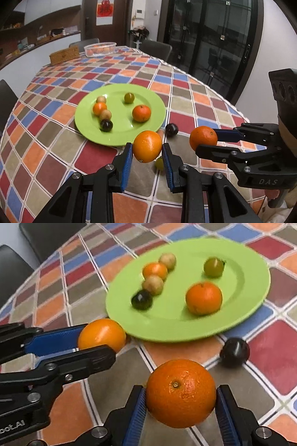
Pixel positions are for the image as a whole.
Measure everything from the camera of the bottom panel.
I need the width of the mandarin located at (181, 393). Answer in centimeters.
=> 3.7
